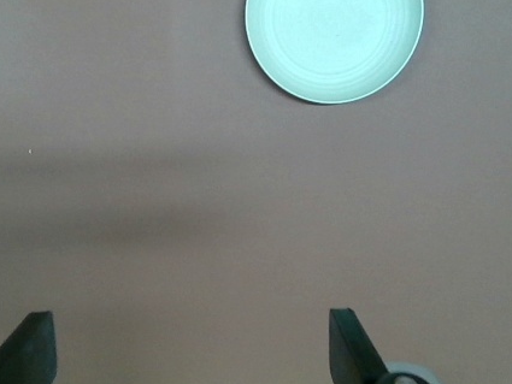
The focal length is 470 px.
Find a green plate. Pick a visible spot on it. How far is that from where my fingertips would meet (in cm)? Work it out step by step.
Where the fingertips would meet: at (192, 318), depth ≈ 16.4 cm
Green plate: at (335, 11), depth ≈ 60.4 cm
Forward = object depth - fingertip depth = 60.4 - 16.4 = 44.0 cm
Right of the fingertips ≈ 15.6 cm
Down from the fingertips ≈ -23.8 cm
Total distance = √(forward² + right² + down²) = √(44.0² + 15.6² + (-23.8)²) = 52.4 cm
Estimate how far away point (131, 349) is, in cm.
68.8
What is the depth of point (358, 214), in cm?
64.4
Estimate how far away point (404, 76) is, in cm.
61.4
